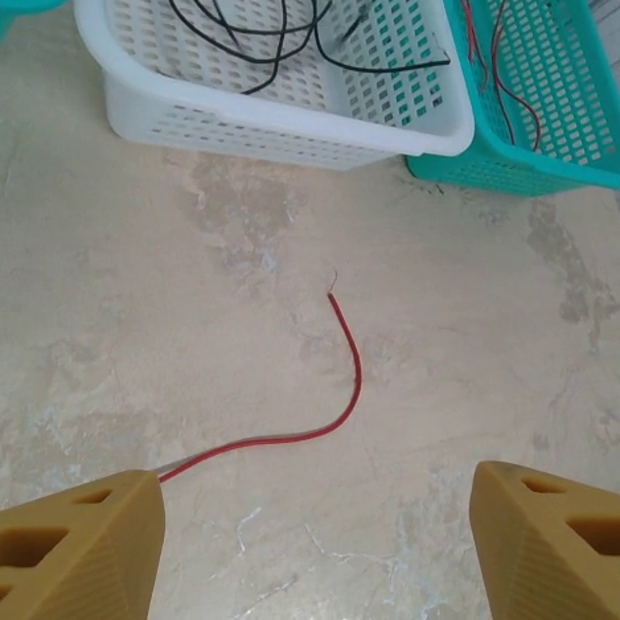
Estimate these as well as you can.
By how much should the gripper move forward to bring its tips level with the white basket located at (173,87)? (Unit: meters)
0.185 meters

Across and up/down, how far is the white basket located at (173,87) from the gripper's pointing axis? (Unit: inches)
2.5 inches to the left and 2.2 inches up

